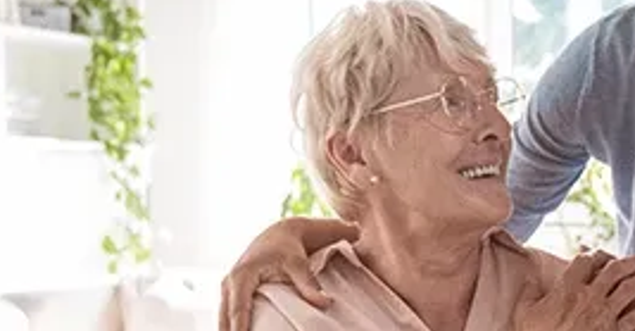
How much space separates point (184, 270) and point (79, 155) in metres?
0.55

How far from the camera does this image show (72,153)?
507cm

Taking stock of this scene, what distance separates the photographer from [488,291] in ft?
4.58

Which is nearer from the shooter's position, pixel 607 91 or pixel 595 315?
pixel 595 315

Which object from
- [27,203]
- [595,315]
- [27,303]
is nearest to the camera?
[595,315]

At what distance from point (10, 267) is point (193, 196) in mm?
794

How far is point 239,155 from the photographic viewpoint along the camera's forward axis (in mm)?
5233

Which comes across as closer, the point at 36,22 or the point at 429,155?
the point at 429,155

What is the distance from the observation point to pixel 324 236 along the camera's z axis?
1501mm

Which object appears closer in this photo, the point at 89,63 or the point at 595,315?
the point at 595,315

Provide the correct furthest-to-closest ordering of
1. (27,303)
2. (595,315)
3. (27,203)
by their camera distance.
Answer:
(27,203)
(27,303)
(595,315)

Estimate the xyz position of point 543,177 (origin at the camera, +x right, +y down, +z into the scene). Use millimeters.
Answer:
(264, 13, 1618)

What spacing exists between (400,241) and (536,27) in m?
3.54

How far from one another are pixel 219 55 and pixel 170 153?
43cm

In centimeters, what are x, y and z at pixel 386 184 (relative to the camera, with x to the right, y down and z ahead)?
(7, 2, 141)

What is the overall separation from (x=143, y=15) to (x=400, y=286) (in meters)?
4.02

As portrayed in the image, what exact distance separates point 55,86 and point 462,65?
4.09 metres

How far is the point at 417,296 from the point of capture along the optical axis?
1.40m

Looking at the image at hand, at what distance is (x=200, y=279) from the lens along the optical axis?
14.1 ft

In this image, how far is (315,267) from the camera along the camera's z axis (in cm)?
141

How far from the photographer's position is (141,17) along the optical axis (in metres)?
5.09

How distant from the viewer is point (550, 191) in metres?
1.63

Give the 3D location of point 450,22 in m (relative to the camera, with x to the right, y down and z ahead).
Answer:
(0.14, -0.15, 1.42)
